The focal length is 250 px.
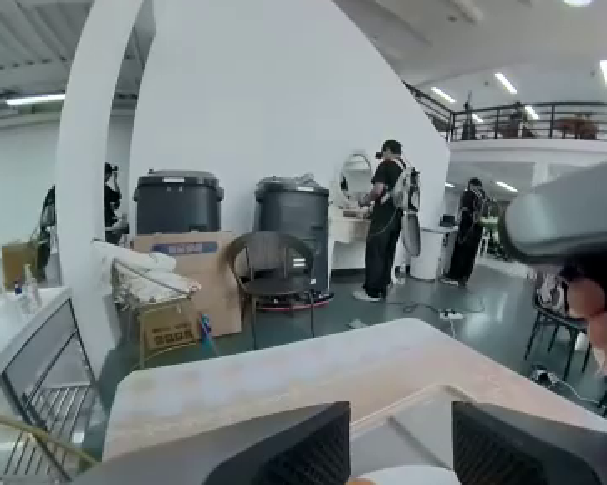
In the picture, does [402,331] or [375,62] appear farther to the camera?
[375,62]

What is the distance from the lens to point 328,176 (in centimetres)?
273.1

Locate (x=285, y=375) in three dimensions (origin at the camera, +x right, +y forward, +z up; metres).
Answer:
(-0.038, 0.363, -0.197)

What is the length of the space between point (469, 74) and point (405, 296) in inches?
243.96

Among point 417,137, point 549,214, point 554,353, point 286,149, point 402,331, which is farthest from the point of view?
point 417,137

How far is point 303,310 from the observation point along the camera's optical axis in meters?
2.09

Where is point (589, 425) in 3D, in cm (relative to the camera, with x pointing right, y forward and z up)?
(37.9, 14.0, -25.6)

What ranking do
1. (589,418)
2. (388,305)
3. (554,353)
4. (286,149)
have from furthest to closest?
(286,149)
(388,305)
(554,353)
(589,418)

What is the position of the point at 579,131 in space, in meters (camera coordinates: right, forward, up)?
(4.886, 2.830, 2.515)

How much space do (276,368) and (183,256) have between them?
1339 millimetres

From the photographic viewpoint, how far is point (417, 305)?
2.25m

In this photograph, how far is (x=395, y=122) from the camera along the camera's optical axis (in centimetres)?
295.5

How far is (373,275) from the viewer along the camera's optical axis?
2375 millimetres

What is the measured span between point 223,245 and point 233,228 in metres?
0.84

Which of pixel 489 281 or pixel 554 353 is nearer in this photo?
pixel 554 353

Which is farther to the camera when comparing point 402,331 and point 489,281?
point 489,281

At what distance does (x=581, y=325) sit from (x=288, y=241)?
78.78 inches

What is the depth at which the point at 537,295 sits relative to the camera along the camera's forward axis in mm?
1108

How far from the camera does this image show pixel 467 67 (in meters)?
4.89

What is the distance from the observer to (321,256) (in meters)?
2.09

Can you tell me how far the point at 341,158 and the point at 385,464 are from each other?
9.270 feet

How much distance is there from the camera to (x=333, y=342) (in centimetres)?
45.3

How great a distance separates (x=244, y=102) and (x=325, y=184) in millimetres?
1097
